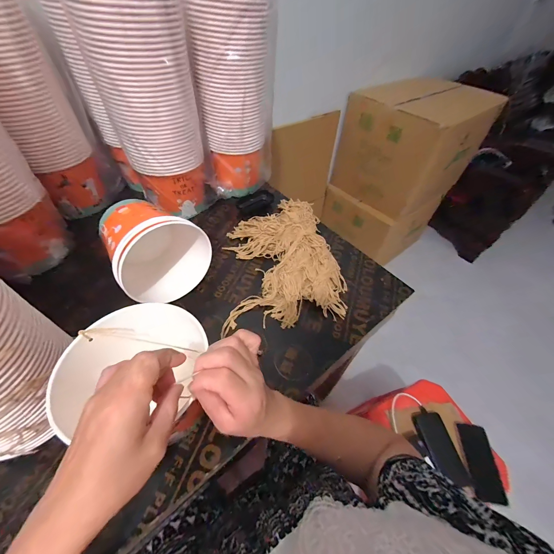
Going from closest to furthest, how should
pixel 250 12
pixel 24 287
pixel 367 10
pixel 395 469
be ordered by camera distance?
pixel 395 469, pixel 250 12, pixel 24 287, pixel 367 10

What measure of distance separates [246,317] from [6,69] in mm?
581

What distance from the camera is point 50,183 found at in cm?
53.9

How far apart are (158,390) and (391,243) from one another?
1.481 meters

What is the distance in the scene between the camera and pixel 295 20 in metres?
1.289

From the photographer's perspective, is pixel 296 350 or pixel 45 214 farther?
pixel 45 214

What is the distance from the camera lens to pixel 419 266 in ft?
5.106

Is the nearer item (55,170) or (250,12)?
(250,12)

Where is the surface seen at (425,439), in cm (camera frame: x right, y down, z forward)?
(38.3, 41.9, 65.6)

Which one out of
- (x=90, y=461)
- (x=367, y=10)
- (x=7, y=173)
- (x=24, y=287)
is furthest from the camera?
(x=367, y=10)

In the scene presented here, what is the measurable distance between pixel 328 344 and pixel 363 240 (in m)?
1.261

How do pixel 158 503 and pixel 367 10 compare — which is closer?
pixel 158 503

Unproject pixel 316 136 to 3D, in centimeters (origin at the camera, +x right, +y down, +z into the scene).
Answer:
(22.2, -78.4, 141.8)

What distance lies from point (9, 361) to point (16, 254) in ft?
1.125

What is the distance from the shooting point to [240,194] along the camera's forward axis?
0.757 m

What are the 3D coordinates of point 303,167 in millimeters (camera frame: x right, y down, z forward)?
(169, -686, 1600)

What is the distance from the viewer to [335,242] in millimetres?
645

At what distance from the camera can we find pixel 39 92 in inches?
18.69

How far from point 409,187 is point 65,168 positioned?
56.62 inches

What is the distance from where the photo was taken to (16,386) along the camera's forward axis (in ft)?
0.909

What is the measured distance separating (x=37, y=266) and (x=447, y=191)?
6.158 feet

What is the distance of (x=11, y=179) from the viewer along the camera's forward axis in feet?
1.381

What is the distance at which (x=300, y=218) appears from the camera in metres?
0.640
